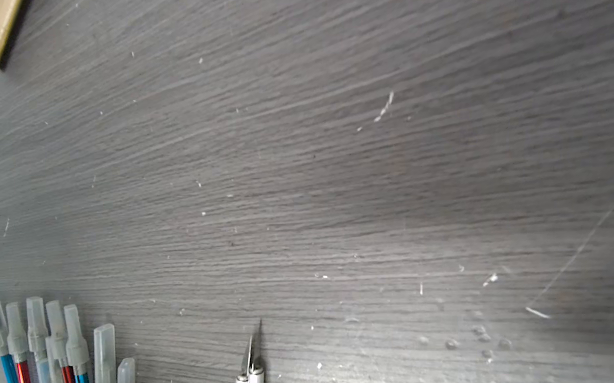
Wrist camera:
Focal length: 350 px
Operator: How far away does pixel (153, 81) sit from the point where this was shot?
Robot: Its depth is about 8.4 inches.
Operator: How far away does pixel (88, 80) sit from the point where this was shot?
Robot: Its depth is about 9.8 inches.
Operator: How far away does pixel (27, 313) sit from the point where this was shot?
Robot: Its depth is about 11.6 inches.
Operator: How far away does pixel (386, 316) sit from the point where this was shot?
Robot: Its depth is about 5.5 inches.
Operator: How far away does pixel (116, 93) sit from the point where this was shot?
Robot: Its depth is about 9.2 inches.
